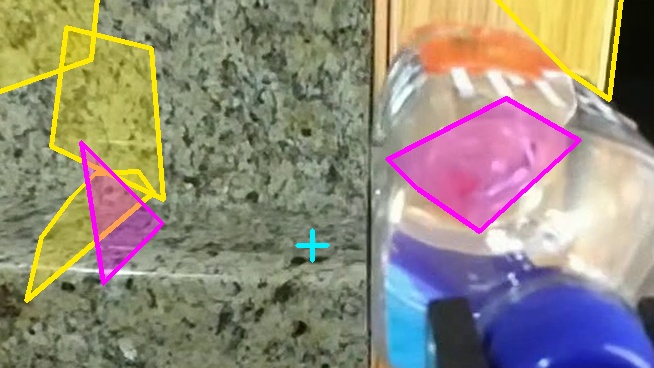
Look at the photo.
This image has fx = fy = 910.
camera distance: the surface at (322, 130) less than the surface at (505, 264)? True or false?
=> false
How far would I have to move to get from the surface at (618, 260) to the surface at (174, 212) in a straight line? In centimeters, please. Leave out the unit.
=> 46
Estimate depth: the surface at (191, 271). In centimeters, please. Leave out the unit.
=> 51
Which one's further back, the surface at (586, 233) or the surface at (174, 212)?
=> surface at (174, 212)
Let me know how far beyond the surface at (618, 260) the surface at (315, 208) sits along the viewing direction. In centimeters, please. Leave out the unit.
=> 44
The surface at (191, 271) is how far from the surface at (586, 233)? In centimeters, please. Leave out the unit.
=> 36
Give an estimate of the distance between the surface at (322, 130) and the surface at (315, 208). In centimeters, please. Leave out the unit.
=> 5
